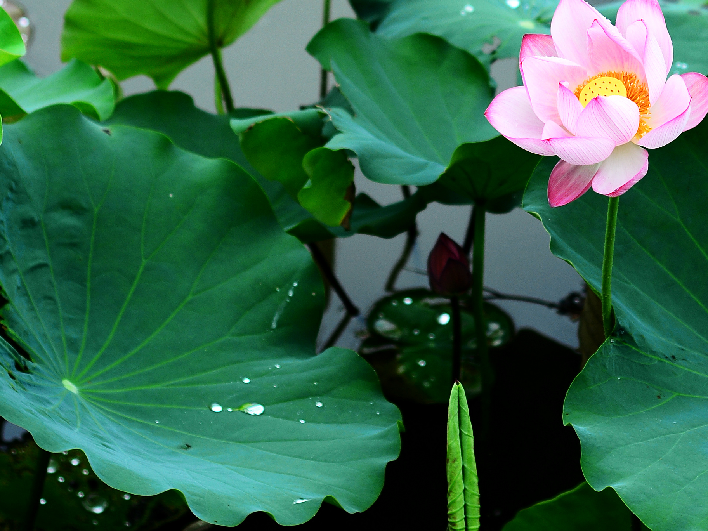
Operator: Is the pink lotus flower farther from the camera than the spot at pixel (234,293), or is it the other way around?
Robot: the spot at pixel (234,293)
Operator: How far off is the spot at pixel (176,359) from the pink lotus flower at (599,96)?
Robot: 44 cm
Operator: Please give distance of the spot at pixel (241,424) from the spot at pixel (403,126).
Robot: 29 cm
